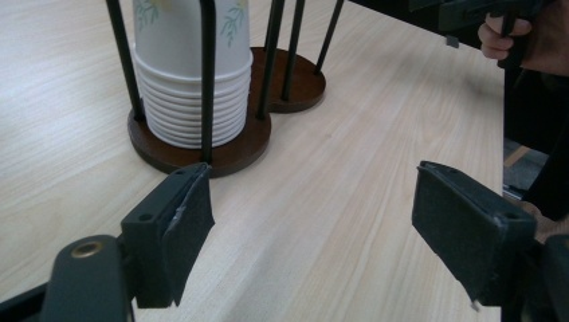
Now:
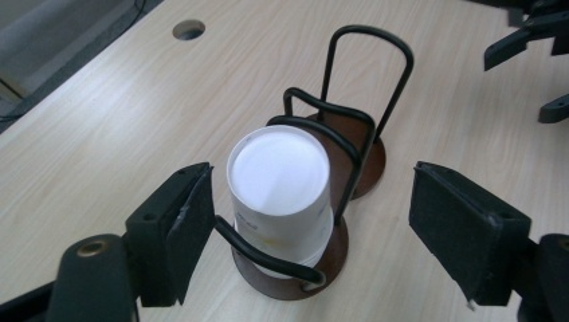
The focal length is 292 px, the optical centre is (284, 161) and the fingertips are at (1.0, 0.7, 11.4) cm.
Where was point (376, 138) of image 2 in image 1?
[317, 71]
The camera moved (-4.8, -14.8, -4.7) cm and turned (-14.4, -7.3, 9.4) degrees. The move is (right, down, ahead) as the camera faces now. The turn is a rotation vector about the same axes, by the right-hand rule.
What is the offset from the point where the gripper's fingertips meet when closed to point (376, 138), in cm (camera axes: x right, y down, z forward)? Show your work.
Match in image 1: (317, 71)
Lens distortion: small
Corrected for the turn = (317, 71) rotated by (14.4, 7.3, -9.4) degrees = (338, -29)
Disparity in y = -29 - 138 = -167 px
Pixels from centre = -29 - 161 = -190 px
Depth = (focal length × move down - pixels from centre × move ahead) / disparity = (292 × (-14.8) - (-190) × (-4.7)) / (-167) = (-4321.6 - 893) / (-167) = -5214.6 / (-167) = 31.2 cm
Right of the camera = (x - centre x) × depth / focal length = (376 - 284) × 31.2 / 292 = 9.8 cm
Down from the camera = (y - centre y) × depth / focal length = (138 - 161) × 31.2 / 292 = -2.5 cm
Offset = (right, down, depth) - fingertips = (9.8, -2.5, 31.2) - (1.0, 0.7, 11.4) = (8.8, -3.2, 19.8) cm
Between the fingers? no
